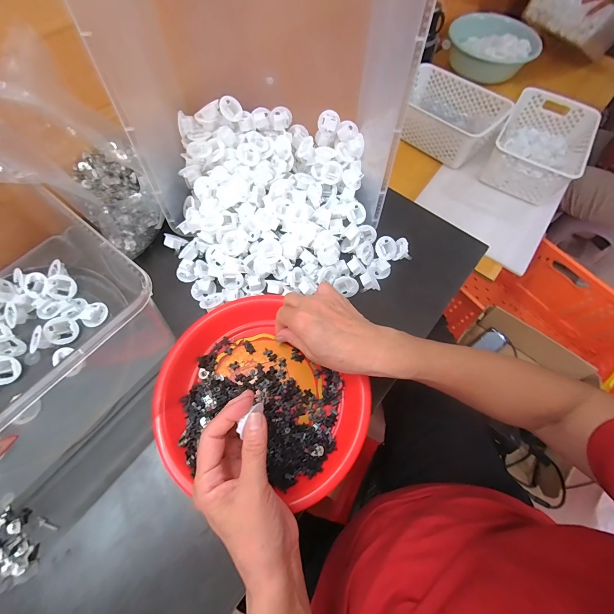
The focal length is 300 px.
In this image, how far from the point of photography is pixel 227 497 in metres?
0.228

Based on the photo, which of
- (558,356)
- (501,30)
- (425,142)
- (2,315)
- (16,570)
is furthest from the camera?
(501,30)

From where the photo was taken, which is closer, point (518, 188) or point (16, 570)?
point (16, 570)

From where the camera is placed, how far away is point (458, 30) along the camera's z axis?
106.1 centimetres

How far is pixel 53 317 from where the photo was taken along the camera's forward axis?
374mm

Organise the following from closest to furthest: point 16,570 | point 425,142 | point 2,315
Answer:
point 16,570 → point 2,315 → point 425,142

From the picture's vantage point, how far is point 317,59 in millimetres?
407

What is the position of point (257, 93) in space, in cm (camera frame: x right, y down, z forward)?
(-7.3, -31.6, 43.7)

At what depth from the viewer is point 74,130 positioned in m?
0.301

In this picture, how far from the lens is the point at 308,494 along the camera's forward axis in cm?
29.1

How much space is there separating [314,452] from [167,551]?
0.550 feet

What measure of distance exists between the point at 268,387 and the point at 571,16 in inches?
60.25

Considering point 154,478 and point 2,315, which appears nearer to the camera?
point 154,478

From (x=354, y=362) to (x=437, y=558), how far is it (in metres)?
0.200

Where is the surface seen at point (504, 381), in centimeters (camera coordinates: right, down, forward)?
(18.9, 7.1, 28.4)

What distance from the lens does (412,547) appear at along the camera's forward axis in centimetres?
30.0

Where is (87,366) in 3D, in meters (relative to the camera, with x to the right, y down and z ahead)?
(-0.265, 0.072, 0.358)

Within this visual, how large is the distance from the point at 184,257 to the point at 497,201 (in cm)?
83.1

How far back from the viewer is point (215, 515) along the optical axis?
22.5cm

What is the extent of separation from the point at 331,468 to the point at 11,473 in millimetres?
336

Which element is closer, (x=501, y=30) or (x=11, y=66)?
(x=11, y=66)

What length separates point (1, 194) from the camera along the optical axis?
14.60 inches

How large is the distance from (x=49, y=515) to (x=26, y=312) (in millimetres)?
239
